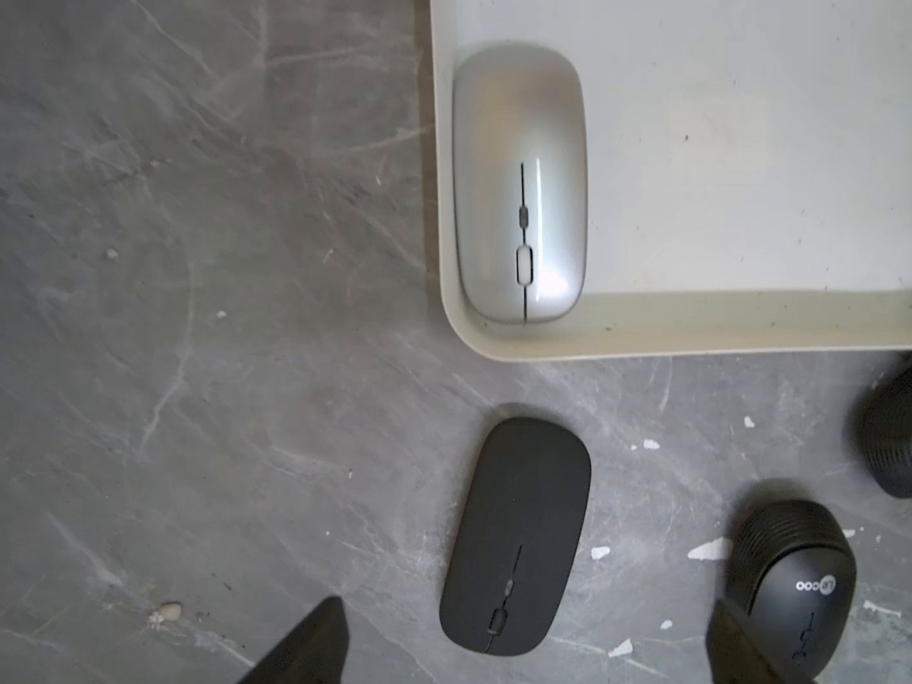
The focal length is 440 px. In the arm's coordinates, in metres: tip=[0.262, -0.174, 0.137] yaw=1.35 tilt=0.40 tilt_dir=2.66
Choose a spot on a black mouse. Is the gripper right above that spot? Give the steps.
Black mouse: pixel (524, 514)
Where the gripper would land: (492, 467)
Gap right in the picture ≈ 0.015 m
Gap up in the picture ≈ -0.021 m
Picture right, in the arm's axes = (cos(yaw), sin(yaw)) = (cos(1.35), sin(1.35)) = (0.219, 0.976)
Picture up, in the arm's axes = (-sin(yaw), cos(yaw)) = (-0.976, 0.219)
Move = gap right × picture right + gap up × picture up = 0.015 × (0.219, 0.976) + (-0.021) × (-0.976, 0.219) = (0.024, 0.010) m
Goal = tip + move = (0.262, -0.174) + (0.024, 0.010) = (0.286, -0.164) m
Distance to move = √(0.024² + 0.010²) = 0.026 m
Lined up (within 0.02 m)? 0.026 ≥ 0.02, so no
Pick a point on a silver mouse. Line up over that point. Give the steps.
Silver mouse: pixel (519, 117)
Where the gripper would land: (492, 467)
Gap right in the picture ≈ 0.012 m
Gap up in the picture ≈ 0.146 m
Picture right, in the arm's axes = (cos(yaw), sin(yaw)) = (cos(1.35), sin(1.35)) = (0.219, 0.976)
Picture up, in the arm's axes = (-sin(yaw), cos(yaw)) = (-0.976, 0.219)
Move = gap right × picture right + gap up × picture up = 0.012 × (0.219, 0.976) + 0.146 × (-0.976, 0.219) = (-0.140, 0.044) m
Goal = tip + move = (0.262, -0.174) + (-0.140, 0.044) = (0.122, -0.130) m
Distance to move = √((-0.140)² + 0.044²) = 0.147 m
Lined up to begin with (within 0.02 m)? 0.147 ≥ 0.02, so no
